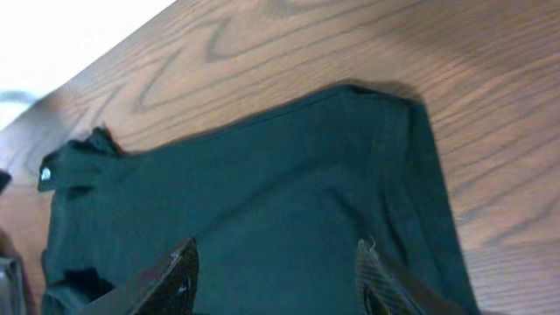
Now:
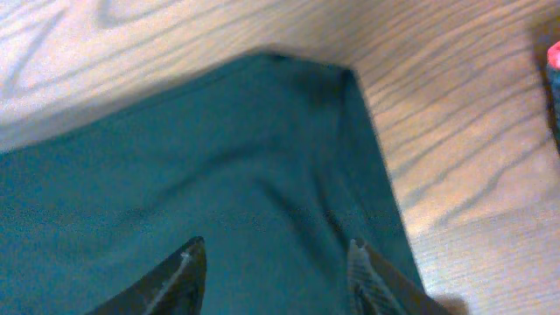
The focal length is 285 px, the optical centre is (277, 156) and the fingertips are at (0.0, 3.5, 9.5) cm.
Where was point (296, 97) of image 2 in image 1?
[366, 123]
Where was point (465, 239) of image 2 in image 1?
[515, 260]
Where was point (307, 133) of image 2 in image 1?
[375, 154]
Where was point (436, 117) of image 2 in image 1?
[492, 147]
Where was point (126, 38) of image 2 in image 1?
[226, 70]
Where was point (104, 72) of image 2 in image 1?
[208, 95]
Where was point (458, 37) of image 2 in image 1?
[515, 77]
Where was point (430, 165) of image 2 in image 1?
[484, 189]
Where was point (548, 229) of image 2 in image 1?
out of view
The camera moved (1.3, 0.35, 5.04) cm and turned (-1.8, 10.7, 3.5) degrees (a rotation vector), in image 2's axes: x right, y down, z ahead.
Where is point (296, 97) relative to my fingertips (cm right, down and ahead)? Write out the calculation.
Match in image 1: (366, 123)
Lens distortion: small
With the camera's turn undone = (366, 123) rotated by (1.8, -10.7, -3.5) degrees = (308, 112)
Parallax in y = 112 - 97 = 15 px
Pixels from centre = 112 - 156 = -44 px
Depth = (focal length · move down - pixels from centre · move ahead) / parallax = (285 · 0.35 - (-44) · 5.04) / 15 = (99.75 - (-221.76)) / 15 = 321.51 / 15 = 21.4 cm
Right of the camera = (x - centre x) · depth / focal length = (296 - 277) · 21.4 / 285 = 1.4 cm
Down from the camera = (y - centre y) · depth / focal length = (97 - 156) · 21.4 / 285 = -4.4 cm
Offset = (right, down, depth) - fingertips = (1.4, -4.4, 21.4) - (0.0, 3.5, 9.5) = (1.4, -7.9, 11.9) cm
Between the fingers? no
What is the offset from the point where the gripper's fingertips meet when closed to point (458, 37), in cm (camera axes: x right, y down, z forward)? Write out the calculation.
Match in image 1: (515, 77)
Lens distortion: small
With the camera's turn undone = (515, 77) rotated by (1.8, -10.7, -3.5) degrees = (433, 66)
Parallax in y = 66 - 37 = 29 px
Pixels from centre = 66 - 156 = -90 px
Depth = (focal length · move down - pixels from centre · move ahead) / parallax = (285 · 0.35 - (-90) · 5.04) / 29 = (99.75 - (-453.6)) / 29 = 553.35 / 29 = 19.1 cm
Right of the camera ≈ 12.3 cm
Down from the camera ≈ -8.1 cm
Offset = (right, down, depth) - fingertips = (12.3, -8.1, 19.1) - (0.0, 3.5, 9.5) = (12.3, -11.6, 9.6) cm
Between the fingers? no
